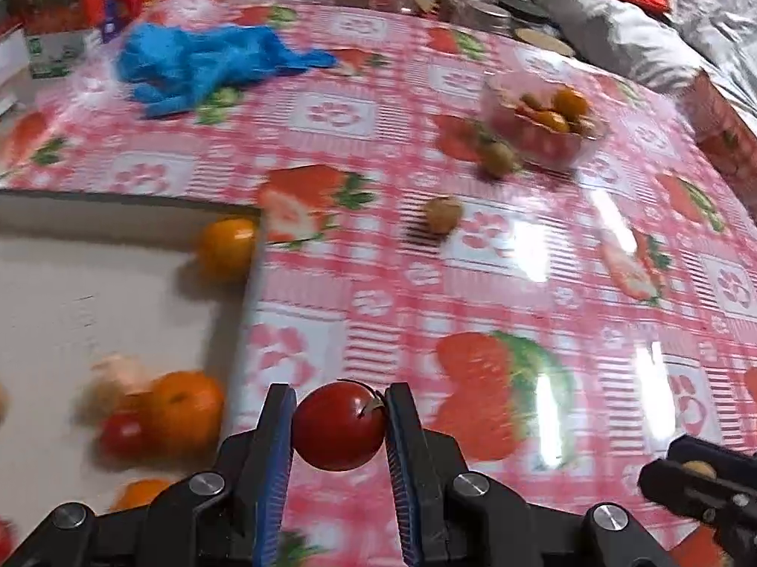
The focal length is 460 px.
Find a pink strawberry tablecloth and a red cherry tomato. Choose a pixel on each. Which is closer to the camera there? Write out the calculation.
Pink strawberry tablecloth: pixel (560, 306), depth ≈ 27.1 cm
Red cherry tomato: pixel (338, 427), depth ≈ 11.2 cm
Depths: 11.2 < 27.1
Answer: red cherry tomato
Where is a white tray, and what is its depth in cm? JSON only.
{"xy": [39, 292], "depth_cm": 23.5}
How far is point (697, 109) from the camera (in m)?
0.51
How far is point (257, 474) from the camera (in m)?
0.08
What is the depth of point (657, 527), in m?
0.18
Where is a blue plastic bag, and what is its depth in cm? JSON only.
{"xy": [210, 61], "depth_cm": 38.1}
